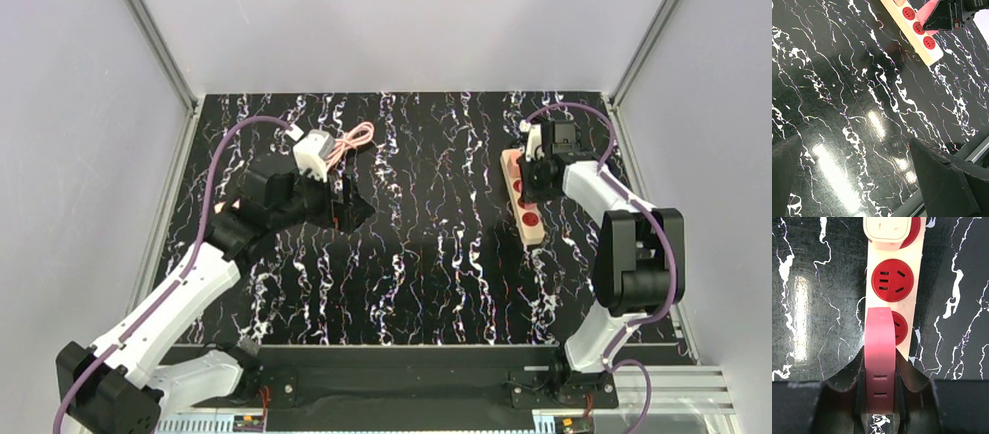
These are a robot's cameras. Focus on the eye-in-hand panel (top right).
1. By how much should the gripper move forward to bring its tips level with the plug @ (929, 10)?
36.9 centimetres
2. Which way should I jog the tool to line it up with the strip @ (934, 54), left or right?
Right
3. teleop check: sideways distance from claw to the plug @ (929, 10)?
Right: 15.5 centimetres
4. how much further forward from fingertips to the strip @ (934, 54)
35.0 centimetres
